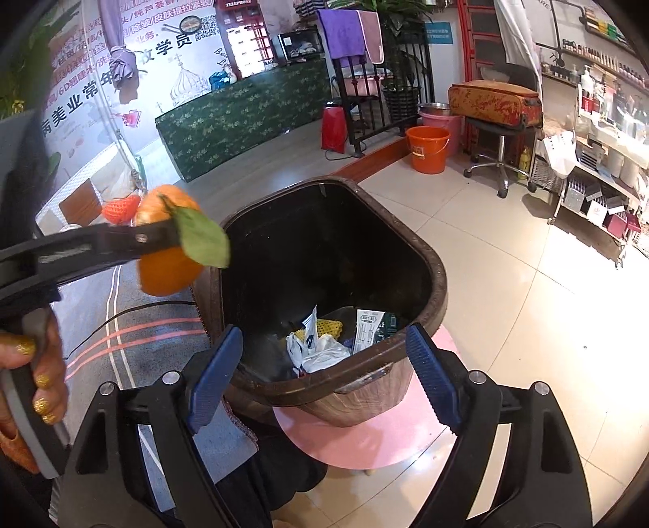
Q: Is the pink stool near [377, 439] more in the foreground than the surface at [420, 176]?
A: Yep.
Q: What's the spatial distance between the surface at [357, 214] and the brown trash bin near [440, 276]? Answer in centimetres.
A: 16.5 cm.
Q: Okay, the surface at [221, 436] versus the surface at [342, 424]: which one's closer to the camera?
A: The surface at [221, 436].
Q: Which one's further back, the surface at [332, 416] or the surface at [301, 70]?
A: The surface at [301, 70].
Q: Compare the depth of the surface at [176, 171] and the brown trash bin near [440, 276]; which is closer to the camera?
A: The brown trash bin near [440, 276].
